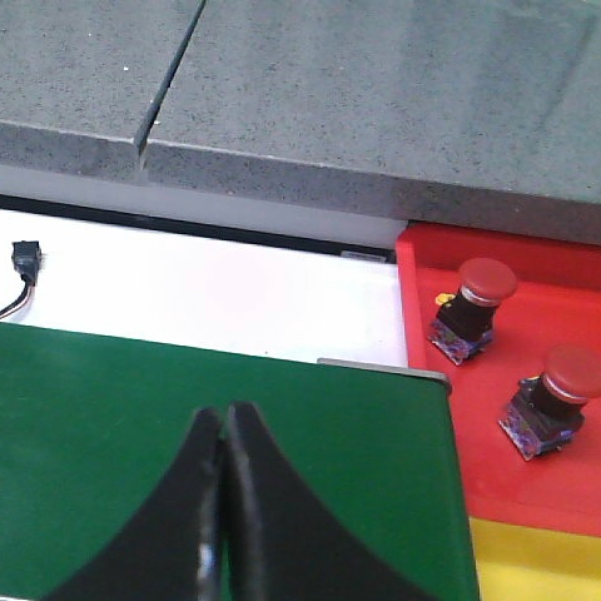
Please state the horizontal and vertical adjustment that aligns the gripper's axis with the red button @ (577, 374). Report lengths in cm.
20.0 cm right / 10.2 cm down
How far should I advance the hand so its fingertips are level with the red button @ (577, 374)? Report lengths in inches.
roughly 8.7 in
